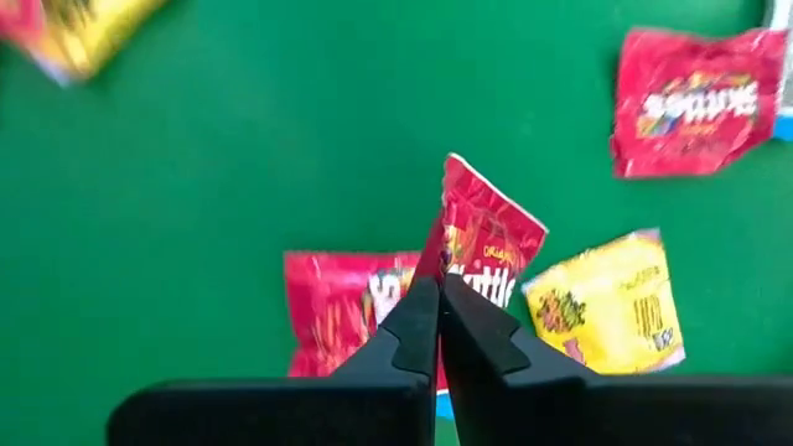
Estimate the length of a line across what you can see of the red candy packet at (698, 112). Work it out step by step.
Physical size ≈ 6.9 cm
Edges: (698, 39), (698, 174)
Size in the image = 174 - 39 = 135 px
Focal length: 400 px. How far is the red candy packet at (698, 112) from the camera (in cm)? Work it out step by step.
Depth = focal length * physical size / size in the image = 400 * 6.9 / 135 = 20.4 cm
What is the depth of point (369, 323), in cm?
19.3
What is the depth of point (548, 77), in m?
0.206
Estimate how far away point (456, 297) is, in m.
0.088
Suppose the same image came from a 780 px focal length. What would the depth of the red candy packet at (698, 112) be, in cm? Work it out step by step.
Depth = focal length * physical size / size in the image = 780 * 6.9 / 135 = 39.9 cm
